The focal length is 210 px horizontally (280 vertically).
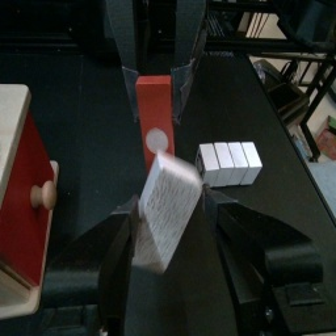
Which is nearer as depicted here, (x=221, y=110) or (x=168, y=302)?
(x=168, y=302)

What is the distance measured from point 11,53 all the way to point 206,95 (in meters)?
0.424

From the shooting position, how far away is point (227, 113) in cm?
42.8

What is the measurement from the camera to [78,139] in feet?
1.157

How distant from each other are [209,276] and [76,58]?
427 millimetres

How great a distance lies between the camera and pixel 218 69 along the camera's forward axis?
49.6 centimetres

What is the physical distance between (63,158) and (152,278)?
0.204 m

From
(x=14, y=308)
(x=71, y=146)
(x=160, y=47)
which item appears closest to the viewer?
(x=14, y=308)

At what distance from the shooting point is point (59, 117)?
37.0 cm

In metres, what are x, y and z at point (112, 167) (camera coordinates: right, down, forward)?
(-0.092, -0.003, 0.336)

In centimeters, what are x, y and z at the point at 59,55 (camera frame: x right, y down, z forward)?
(-24.0, -18.8, 45.0)

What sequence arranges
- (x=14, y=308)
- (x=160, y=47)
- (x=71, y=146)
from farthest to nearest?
(x=160, y=47) → (x=71, y=146) → (x=14, y=308)

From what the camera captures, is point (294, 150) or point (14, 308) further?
point (294, 150)

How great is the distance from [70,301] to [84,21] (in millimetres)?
523

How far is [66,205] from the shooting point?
0.978ft

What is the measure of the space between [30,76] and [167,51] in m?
0.299

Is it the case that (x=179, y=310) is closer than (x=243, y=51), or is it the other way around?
(x=179, y=310)

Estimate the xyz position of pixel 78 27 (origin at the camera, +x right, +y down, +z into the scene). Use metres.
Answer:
(-0.207, -0.243, 0.466)

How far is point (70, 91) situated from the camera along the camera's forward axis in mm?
403

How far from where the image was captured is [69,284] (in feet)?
0.227

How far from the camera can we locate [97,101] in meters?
0.399

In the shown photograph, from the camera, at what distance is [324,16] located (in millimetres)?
508

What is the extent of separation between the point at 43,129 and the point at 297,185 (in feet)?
1.484
